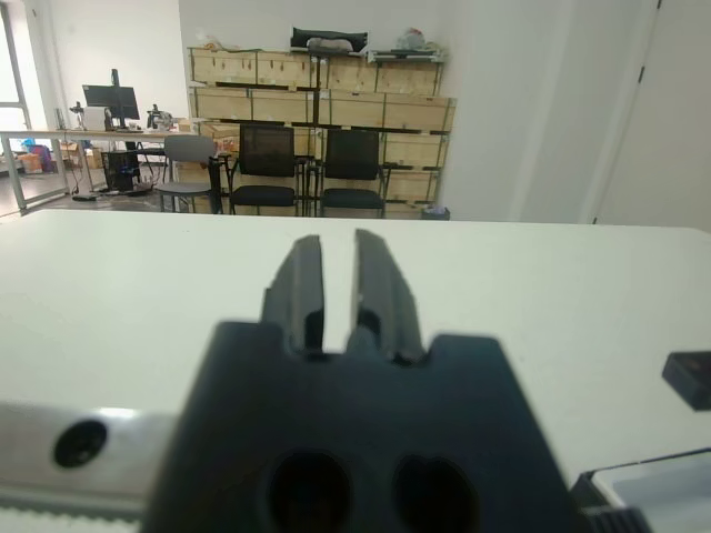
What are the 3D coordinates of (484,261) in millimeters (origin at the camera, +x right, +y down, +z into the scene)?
(224, -10, 494)

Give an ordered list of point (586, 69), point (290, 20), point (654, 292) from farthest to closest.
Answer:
point (290, 20) > point (586, 69) > point (654, 292)

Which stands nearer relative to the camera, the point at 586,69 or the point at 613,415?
the point at 613,415

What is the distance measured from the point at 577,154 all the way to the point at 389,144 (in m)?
1.23

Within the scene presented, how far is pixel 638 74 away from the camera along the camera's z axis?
74.04 inches

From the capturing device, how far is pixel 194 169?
2.36 metres

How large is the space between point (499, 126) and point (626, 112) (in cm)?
71.3

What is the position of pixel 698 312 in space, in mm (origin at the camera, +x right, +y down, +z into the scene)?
(436, 54, 380)

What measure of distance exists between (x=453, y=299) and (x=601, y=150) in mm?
2412

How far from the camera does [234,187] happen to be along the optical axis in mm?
2437

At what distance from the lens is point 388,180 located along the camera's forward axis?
252.4cm

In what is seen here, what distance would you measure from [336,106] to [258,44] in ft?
2.52

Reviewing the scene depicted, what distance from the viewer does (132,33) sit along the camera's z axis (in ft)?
10.22

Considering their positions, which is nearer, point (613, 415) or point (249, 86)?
point (613, 415)

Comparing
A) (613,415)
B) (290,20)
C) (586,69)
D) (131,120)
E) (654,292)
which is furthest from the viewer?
(131,120)

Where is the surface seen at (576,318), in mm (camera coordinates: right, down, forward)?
(262, 55, 357)

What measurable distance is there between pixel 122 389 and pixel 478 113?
2.63 m

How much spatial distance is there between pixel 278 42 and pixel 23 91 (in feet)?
9.19

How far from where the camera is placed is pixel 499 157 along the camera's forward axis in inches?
90.96

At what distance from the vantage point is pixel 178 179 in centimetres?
242.2

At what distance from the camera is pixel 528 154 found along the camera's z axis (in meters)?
2.23

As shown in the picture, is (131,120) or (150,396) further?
(131,120)

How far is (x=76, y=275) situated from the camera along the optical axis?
1.316 feet
